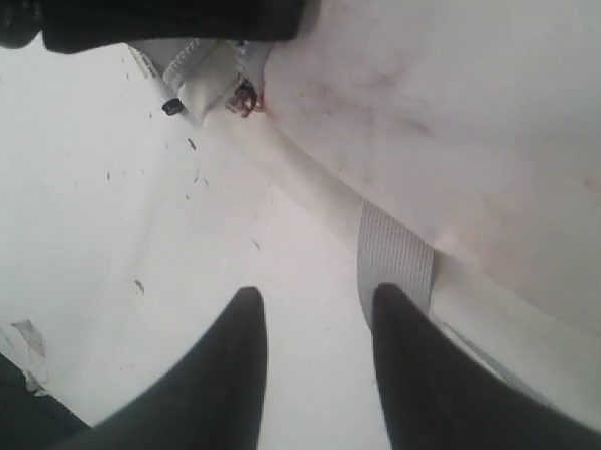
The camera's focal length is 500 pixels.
Question: Depth to point x=17, y=286, please. Answer in cm. No need to be exact.
Answer: 43 cm

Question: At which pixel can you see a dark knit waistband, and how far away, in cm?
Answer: dark knit waistband not found

Question: Can you see a grey strap? Answer yes or no.
Answer: yes

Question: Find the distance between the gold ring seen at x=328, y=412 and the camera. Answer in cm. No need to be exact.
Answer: not in the image

